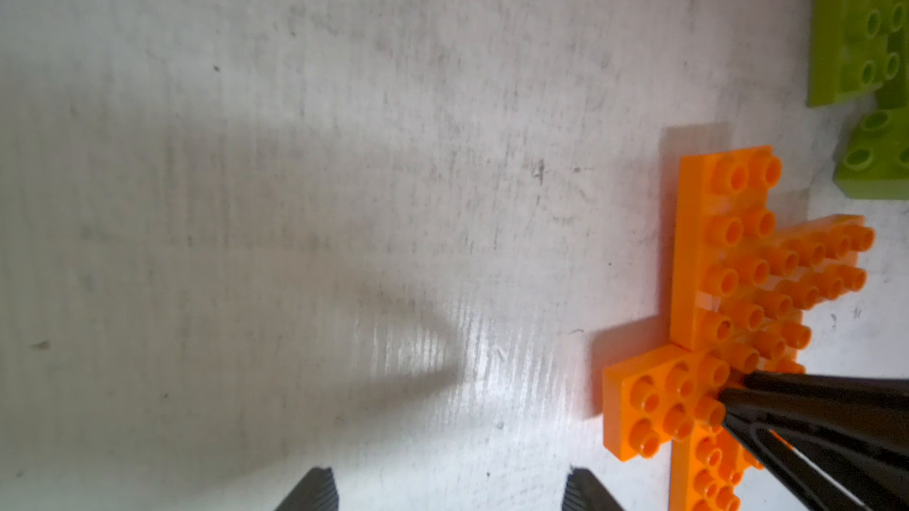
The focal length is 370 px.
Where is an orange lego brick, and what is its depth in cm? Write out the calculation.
Position in the image: (661, 387)
Endpoints: (603, 422), (728, 375)
Size in pixels = √((728 - 603)² + (422 - 375)²) = 134 px
Real size ≈ 5.0 cm
Depth = focal length · real size / size in pixels = 370 · 5.0 / 134 = 13.8 cm
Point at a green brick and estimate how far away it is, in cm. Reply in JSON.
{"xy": [858, 14], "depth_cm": 13.5}
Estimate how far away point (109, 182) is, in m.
0.080
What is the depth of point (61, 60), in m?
0.073
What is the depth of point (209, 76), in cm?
8.2
